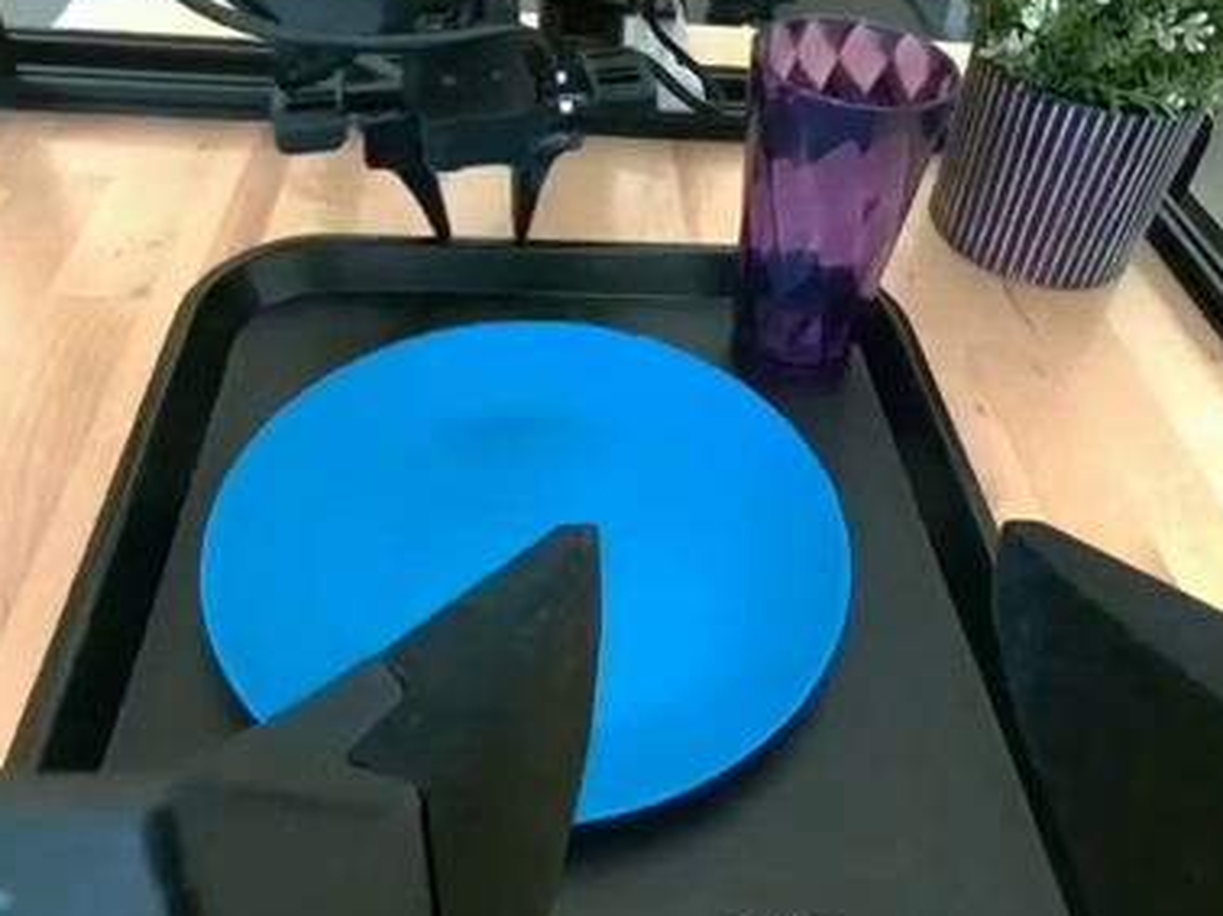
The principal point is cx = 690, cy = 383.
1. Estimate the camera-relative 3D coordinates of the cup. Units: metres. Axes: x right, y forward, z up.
(0.062, 0.438, 0.088)
